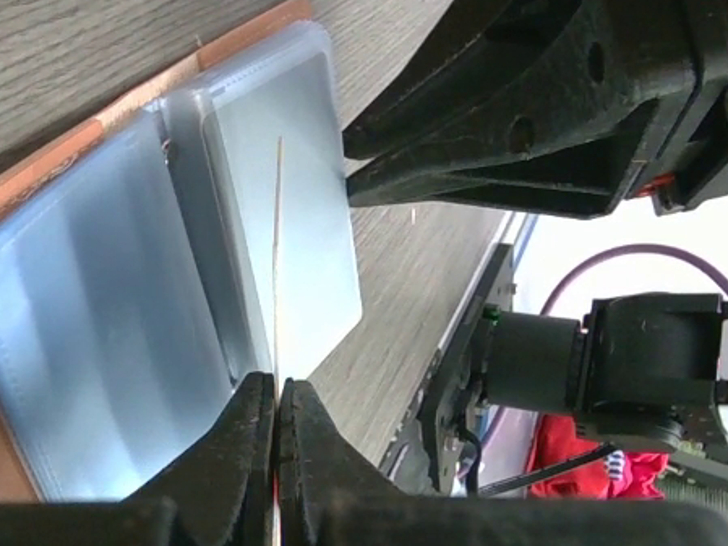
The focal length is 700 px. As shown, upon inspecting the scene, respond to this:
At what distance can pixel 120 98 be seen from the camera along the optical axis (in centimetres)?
14.6

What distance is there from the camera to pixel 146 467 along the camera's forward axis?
149 mm

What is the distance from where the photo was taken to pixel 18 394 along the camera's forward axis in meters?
0.112

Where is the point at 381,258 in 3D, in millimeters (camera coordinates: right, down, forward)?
(7, -6, 309)

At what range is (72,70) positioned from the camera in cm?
13.3

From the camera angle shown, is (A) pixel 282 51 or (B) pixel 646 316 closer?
(A) pixel 282 51

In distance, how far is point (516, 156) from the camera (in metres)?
0.166

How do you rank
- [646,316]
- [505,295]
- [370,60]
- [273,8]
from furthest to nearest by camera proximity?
[505,295]
[646,316]
[370,60]
[273,8]

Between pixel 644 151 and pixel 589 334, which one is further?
pixel 589 334

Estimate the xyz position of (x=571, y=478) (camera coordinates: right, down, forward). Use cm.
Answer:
(22.7, 22.9, 79.6)

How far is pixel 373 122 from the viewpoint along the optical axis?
0.206m

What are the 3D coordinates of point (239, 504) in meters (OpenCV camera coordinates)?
(-0.014, 0.026, 0.076)

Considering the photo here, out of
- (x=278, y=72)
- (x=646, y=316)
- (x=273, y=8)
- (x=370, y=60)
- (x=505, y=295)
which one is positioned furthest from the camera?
(x=505, y=295)

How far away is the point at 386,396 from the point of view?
33.4cm

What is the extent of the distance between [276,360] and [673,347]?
29.1 cm

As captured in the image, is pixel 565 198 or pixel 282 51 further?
pixel 565 198

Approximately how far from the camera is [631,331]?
16.38 inches

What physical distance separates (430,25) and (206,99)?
20.8cm

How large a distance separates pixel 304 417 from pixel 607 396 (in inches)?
13.06

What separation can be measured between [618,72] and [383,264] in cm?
19.2

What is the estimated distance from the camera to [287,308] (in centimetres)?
19.4

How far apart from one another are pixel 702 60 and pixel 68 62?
11.2 cm

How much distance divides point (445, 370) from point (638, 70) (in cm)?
30.4
